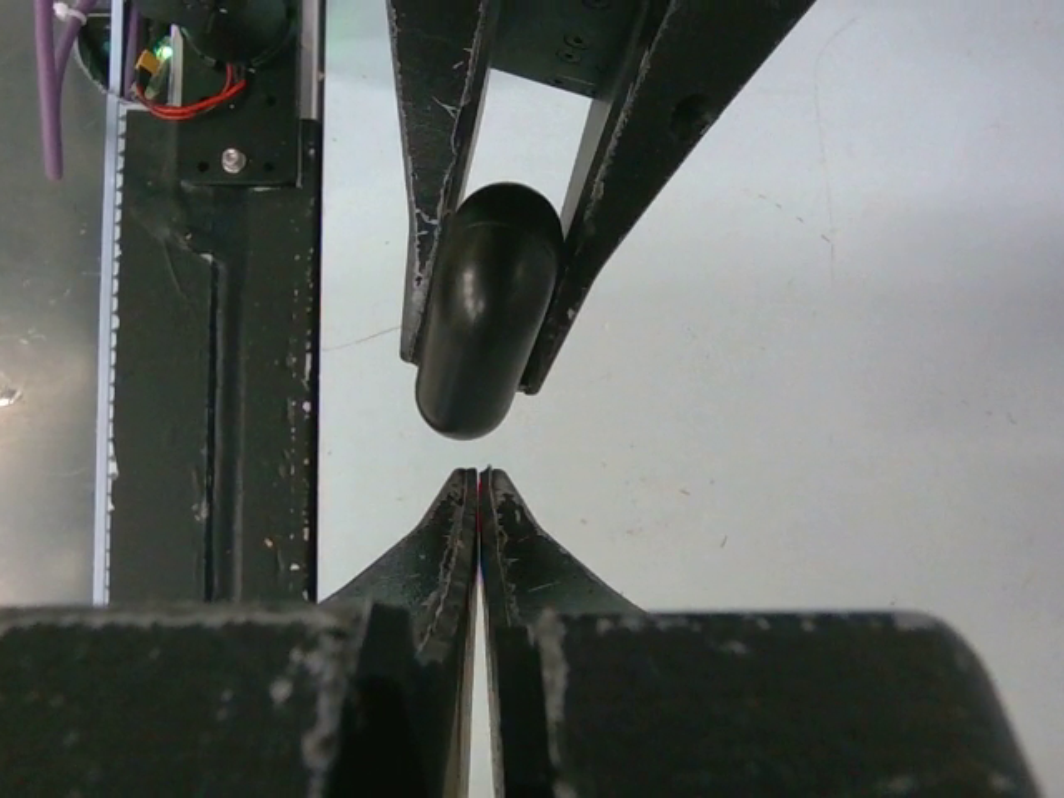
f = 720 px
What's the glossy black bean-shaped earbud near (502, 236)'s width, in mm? about 24 millimeters
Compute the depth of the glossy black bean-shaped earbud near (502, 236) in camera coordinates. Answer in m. about 0.141 meters
